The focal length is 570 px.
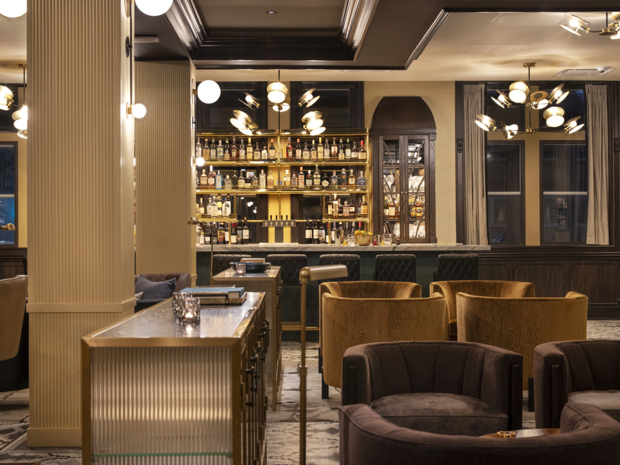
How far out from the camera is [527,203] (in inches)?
359

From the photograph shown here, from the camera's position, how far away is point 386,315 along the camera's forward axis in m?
3.87

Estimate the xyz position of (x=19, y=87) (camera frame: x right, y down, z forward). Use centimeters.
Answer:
(-458, -228, 889)

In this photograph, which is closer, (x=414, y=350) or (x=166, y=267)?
(x=414, y=350)

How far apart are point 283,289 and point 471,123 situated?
4454 mm

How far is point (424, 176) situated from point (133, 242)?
6.20 meters

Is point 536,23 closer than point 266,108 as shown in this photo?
Yes

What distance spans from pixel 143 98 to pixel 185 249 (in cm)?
176

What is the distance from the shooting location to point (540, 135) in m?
9.14

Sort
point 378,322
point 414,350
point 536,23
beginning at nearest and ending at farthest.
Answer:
1. point 414,350
2. point 378,322
3. point 536,23

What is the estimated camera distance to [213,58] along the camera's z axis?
21.4 ft

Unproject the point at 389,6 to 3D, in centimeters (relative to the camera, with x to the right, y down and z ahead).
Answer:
(72, -206, 517)

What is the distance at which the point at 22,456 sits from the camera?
127 inches

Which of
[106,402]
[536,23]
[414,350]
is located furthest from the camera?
[536,23]

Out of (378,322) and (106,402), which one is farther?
(378,322)

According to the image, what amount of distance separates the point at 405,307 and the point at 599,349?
4.03ft

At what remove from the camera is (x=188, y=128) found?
6.24 m

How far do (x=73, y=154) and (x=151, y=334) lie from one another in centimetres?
204

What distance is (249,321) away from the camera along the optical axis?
85.0 inches

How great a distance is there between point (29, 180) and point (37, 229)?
301 mm

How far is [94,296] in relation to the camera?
3.43 meters

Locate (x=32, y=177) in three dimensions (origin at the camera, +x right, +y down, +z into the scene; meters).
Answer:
(-1.69, -0.34, 3.44)

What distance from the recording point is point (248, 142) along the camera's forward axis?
8.77m
